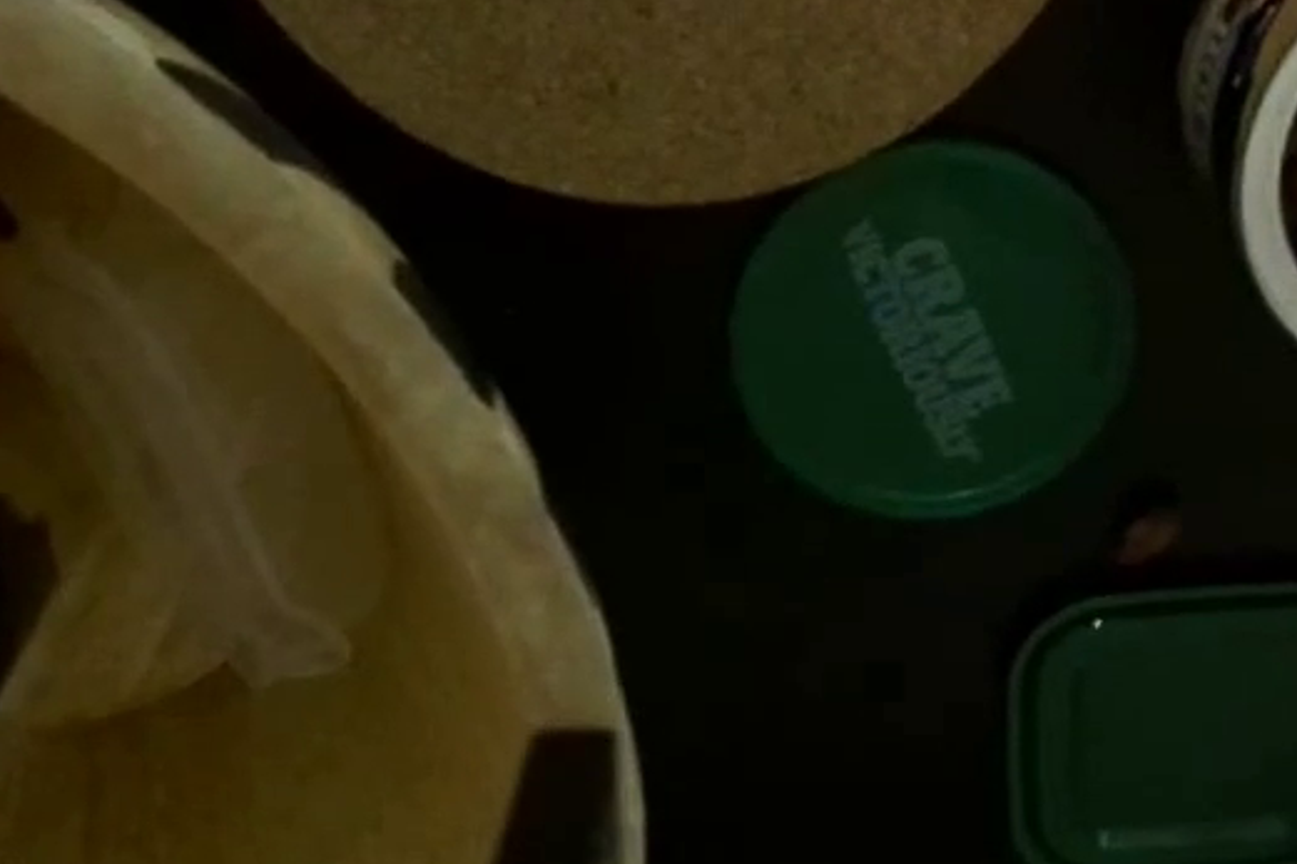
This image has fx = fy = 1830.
Could you check if the round green lid located at (937, 275) is to the left or right of the green lunch box lid located at (1193, 693) in this image?
Left
In the image, does the green lunch box lid located at (1193, 693) appear up or down from the round green lid located at (937, 275)?
Down
Is the width of the round green lid located at (937, 275) shorter than 0.17 m?
Yes
